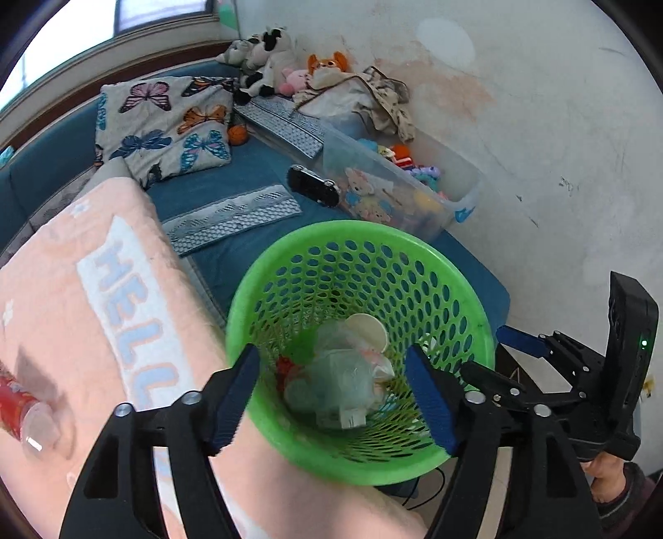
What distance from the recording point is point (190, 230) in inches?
24.70

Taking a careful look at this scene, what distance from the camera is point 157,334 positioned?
0.622ft

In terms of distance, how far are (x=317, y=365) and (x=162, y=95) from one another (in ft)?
3.40

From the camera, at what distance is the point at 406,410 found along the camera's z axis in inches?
12.30

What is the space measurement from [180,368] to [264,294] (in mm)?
109

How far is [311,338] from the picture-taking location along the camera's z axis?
44.0 centimetres

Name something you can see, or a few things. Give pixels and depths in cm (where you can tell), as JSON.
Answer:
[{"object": "paper cup", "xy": [369, 332], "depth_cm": 39.3}, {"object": "green basket", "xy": [414, 253], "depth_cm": 29.6}, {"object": "peach blanket", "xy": [83, 315]}, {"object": "red snack can", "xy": [19, 411]}, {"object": "blurred clear bottle", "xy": [332, 386]}]

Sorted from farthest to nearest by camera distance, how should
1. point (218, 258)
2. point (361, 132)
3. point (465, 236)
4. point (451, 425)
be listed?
1. point (465, 236)
2. point (361, 132)
3. point (218, 258)
4. point (451, 425)

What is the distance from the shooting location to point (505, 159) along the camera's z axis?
53.1 centimetres

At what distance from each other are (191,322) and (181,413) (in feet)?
0.53

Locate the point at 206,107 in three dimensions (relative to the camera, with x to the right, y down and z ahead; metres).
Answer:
(-0.489, -0.687, 0.737)

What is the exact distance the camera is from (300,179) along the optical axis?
2.354ft

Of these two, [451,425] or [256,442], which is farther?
[256,442]

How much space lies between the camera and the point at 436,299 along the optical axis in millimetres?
308

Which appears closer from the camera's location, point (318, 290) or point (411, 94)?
point (318, 290)

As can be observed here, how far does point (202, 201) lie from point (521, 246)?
100.3cm

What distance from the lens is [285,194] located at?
738 millimetres

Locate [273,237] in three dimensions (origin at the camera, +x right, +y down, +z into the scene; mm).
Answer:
(-149, -118, 650)
